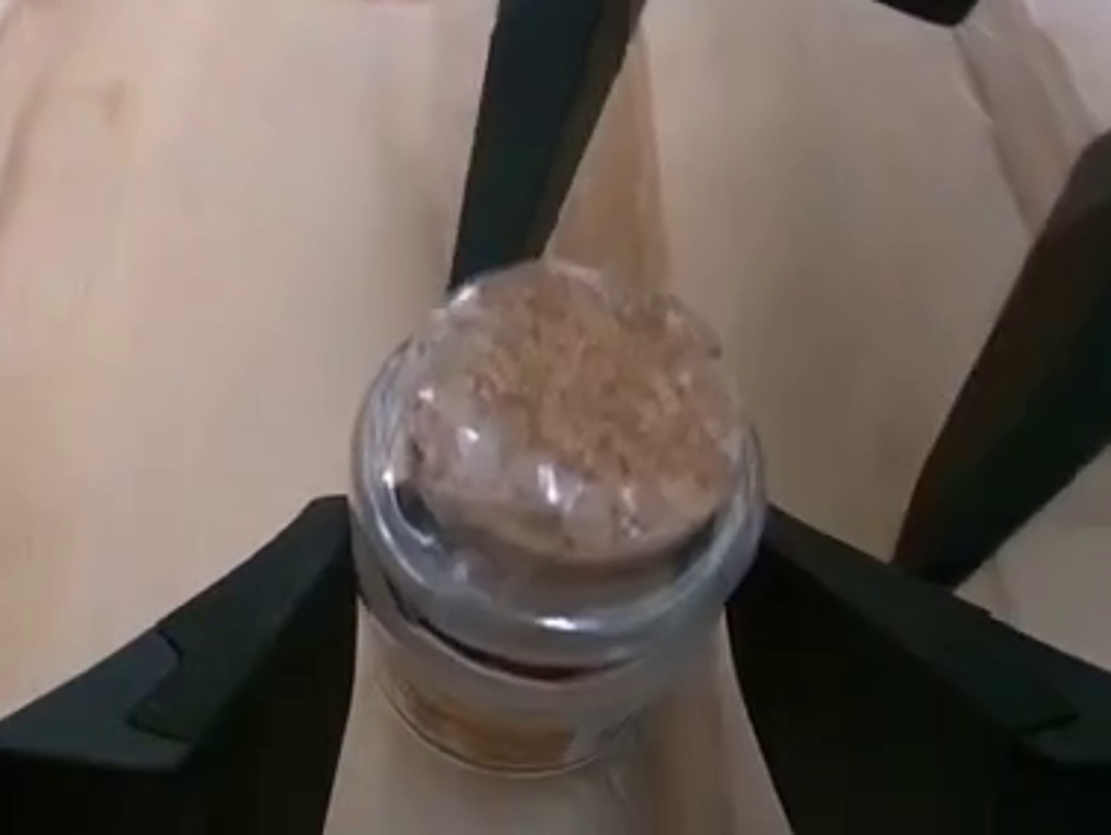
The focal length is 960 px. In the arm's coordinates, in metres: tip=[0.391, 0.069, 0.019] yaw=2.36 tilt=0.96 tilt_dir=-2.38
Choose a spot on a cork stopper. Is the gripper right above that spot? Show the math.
Cork stopper: at (548, 489)
Where the gripper would land: (548, 548)
Error right in the image ≈ -0.004 m
Error up in the image ≈ -0.008 m (measured in the arm's xy plane; from this camera angle, the point appears above the landing spot)
Image right, in the arm's axes = (cos(yaw), sin(yaw)) = (cos(2.36), sin(2.36)) = (-0.710, 0.704)
Image up, in the arm's axes = (-sin(yaw), cos(yaw)) = (-0.704, -0.710)
Move = error right * image right + error up * image up = -0.004 * (-0.710, 0.704) + (-0.008) * (-0.704, -0.710) = (0.008, 0.003) m
New position = tip + move = (0.391, 0.069) + (0.008, 0.003) = (0.399, 0.072) m
Length of the move = sqrt(0.008^2 + 0.003^2) = 0.009 m
Lined up (within 0.02 m)? 0.009 < 0.02, so yes
